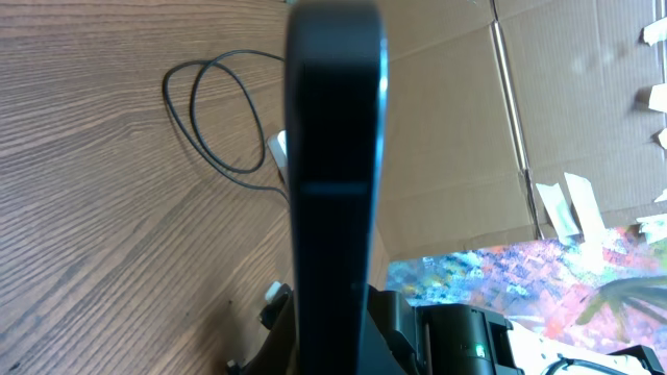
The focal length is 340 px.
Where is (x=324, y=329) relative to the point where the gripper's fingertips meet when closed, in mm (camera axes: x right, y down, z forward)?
(-1, -8, -34)

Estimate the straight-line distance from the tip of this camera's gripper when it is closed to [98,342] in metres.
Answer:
0.278

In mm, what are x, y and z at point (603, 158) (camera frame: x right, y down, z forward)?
(673, -73, 836)

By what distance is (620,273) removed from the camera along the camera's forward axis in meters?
0.952

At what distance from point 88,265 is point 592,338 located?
1.352 meters

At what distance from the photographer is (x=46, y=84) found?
28.6cm

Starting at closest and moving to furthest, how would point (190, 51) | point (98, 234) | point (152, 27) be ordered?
point (98, 234), point (152, 27), point (190, 51)

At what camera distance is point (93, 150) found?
1.012 ft

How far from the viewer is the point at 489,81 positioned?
2.721 feet

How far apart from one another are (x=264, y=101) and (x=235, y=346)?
15.94 inches

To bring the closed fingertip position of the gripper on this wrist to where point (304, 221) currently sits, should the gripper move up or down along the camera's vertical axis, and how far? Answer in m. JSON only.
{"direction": "up", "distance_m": 0.029}

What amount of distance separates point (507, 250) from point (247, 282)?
2.777 feet

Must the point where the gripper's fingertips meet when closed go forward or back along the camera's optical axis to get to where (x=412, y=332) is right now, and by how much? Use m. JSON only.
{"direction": "forward", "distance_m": 0.197}

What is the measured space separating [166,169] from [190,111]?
0.095m

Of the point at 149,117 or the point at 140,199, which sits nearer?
the point at 140,199

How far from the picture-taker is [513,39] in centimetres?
78.2

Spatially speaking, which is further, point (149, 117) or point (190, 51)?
point (190, 51)

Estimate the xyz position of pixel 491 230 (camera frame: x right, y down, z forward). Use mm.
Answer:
(456, 124, 980)

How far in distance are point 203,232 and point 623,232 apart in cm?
106.2

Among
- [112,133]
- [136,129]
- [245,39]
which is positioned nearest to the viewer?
[112,133]

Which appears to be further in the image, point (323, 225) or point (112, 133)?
point (112, 133)

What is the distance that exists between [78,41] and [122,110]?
72mm

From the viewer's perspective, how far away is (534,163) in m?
0.879

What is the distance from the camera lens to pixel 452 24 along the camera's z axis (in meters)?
0.803

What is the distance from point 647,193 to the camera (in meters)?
0.845

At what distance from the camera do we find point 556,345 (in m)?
0.350

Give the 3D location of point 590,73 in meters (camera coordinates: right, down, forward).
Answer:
(0.590, -0.264, 0.772)
